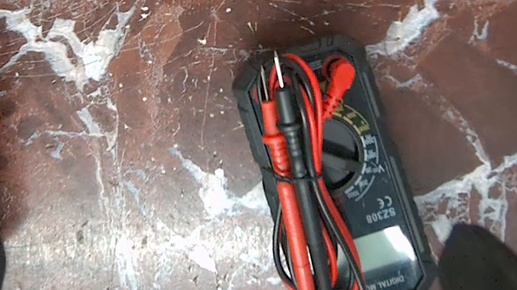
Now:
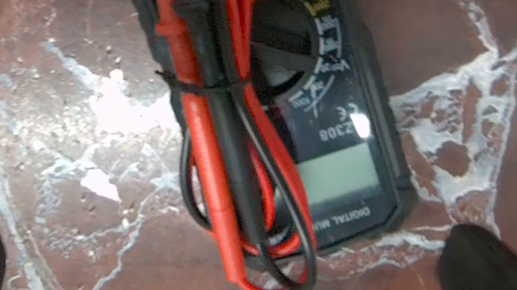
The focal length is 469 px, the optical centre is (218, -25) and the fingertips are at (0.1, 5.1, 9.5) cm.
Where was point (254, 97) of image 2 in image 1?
[324, 188]
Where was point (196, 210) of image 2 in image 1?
[282, 272]
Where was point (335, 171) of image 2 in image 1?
[379, 246]
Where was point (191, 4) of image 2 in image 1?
[288, 124]
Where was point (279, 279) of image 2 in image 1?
out of view
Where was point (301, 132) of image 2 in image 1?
[353, 216]
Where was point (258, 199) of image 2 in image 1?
[327, 263]
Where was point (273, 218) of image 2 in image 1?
[336, 279]
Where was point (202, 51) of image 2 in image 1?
[294, 154]
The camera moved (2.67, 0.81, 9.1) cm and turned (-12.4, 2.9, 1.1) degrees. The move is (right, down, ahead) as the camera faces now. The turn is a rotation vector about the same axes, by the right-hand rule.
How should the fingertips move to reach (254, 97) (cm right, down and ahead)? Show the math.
In image 1: (324, 188)
Lens distortion: small
With the camera's turn undone = (324, 188) rotated by (12.4, -2.9, -1.1) degrees = (296, 72)
Shift in x = 296 - 254 = 42 px
Pixels from centre = 296 - 218 = 78 px
Depth = (focal length * move right - pixels from centre * move ahead) / shift = (469 * 2.67 - 78 * 9.1) / 42 = (1252.23 - 709.8) / 42 = 542.43 / 42 = 12.9 cm
Right of the camera: about 1.0 cm
Down from the camera: about 3.1 cm
From the fingertips = (right, down, depth) - fingertips = (1.0, 3.1, 12.9) - (0.1, 5.1, 9.5) = (0.9, -2.0, 3.4) cm
Would closing now pinch that exact spot? no
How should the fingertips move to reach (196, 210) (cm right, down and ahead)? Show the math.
In image 1: (282, 272)
Lens distortion: small, but non-square pixels can throw off triangulation
Depth by eye: about 14.6 cm
Right of the camera: about -0.7 cm
Down from the camera: about 6.8 cm
From the fingertips = (right, down, depth) - fingertips = (-0.7, 6.8, 14.6) - (0.1, 5.1, 9.5) = (-0.8, 1.7, 5.1) cm
Would closing now pinch that exact spot? no
